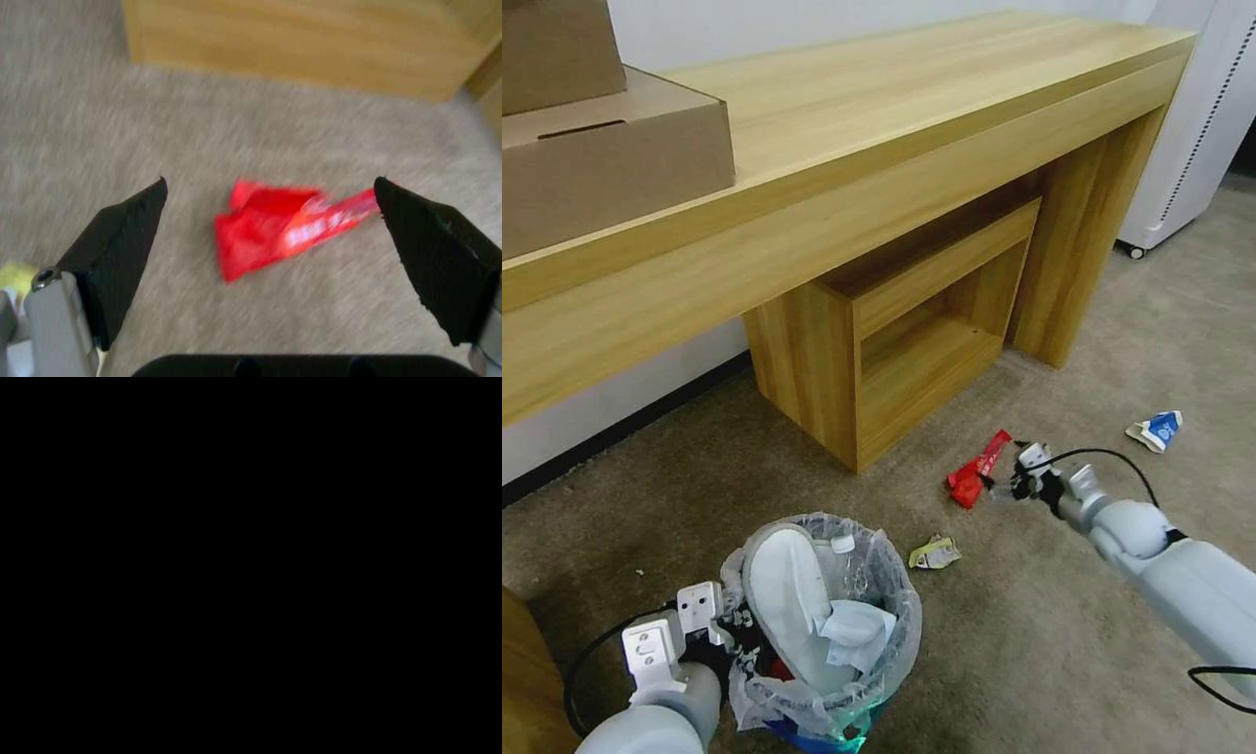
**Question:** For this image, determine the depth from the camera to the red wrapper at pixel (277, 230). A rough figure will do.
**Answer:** 24 cm.

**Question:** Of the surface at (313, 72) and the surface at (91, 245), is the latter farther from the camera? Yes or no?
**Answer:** No.

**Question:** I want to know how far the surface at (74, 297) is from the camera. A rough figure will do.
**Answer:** 7 cm.

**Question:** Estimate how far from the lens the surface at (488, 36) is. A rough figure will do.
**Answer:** 42 cm.

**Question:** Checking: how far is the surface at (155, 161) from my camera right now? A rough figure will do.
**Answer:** 28 cm.

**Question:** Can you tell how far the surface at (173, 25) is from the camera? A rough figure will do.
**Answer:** 32 cm.

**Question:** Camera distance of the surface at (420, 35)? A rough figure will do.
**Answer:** 39 cm.

